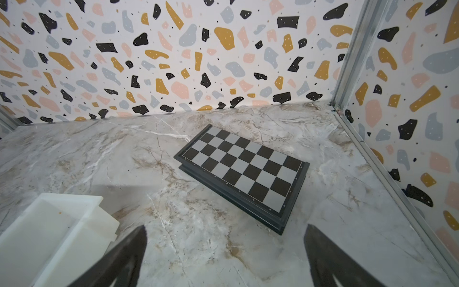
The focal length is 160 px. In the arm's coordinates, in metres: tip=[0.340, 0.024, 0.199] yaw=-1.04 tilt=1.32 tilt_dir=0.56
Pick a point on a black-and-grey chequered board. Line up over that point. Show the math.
Black-and-grey chequered board: pixel (262, 171)
Spot straight below the gripper: below the image
Gap right in the image ≈ 0.048 m
Gap up in the image ≈ 0.154 m
Image right, in the arm's axes = (cos(yaw), sin(yaw)) = (cos(-1.04), sin(-1.04)) = (0.506, -0.862)
Image up, in the arm's axes = (-sin(yaw), cos(yaw)) = (0.862, 0.506)
Move = gap right × image right + gap up × image up = 0.048 × (0.506, -0.862) + 0.154 × (0.862, 0.506) = (0.157, 0.037) m
New position = tip + move = (0.340, 0.024) + (0.157, 0.037) = (0.497, 0.061) m
Distance to move = √(0.157² + 0.037²) = 0.161 m
Lined up already (within 0.02 m)? 0.161 ≥ 0.02, so no
